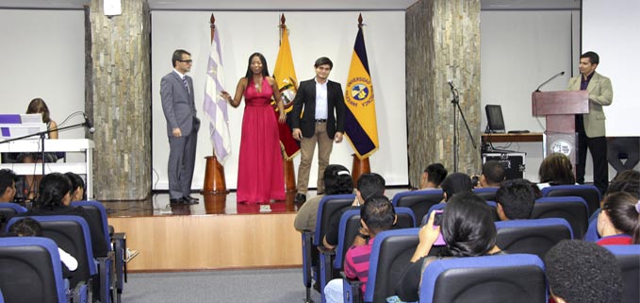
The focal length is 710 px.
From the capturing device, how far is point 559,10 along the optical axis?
1009 centimetres

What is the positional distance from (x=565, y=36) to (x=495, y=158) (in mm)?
2406

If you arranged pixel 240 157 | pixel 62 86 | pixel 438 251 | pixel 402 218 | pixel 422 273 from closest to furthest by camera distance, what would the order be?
pixel 422 273 → pixel 438 251 → pixel 402 218 → pixel 240 157 → pixel 62 86

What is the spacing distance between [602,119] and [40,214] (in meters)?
5.06

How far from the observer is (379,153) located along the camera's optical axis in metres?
9.83

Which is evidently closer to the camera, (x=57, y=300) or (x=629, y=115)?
(x=57, y=300)

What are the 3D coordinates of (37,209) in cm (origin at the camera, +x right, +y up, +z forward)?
(-158, -32, 396)

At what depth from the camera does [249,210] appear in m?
6.54

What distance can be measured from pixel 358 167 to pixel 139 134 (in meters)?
2.75

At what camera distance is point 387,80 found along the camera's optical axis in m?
9.83

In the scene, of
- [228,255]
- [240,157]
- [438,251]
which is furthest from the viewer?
[240,157]

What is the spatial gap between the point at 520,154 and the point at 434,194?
518 cm

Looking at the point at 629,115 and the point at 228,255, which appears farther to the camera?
the point at 629,115

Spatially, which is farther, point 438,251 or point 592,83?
point 592,83

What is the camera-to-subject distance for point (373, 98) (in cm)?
910

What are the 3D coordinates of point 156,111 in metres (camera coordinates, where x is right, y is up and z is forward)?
(-2.16, 0.53, 9.37)

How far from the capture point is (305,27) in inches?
381

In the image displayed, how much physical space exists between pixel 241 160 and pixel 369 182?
3.60m

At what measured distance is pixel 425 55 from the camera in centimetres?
892

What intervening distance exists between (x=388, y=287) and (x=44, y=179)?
2177mm

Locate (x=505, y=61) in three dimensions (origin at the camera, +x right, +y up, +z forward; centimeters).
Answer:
(264, 127, 1005)

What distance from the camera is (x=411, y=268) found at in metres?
2.32

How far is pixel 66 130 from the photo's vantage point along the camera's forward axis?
940cm
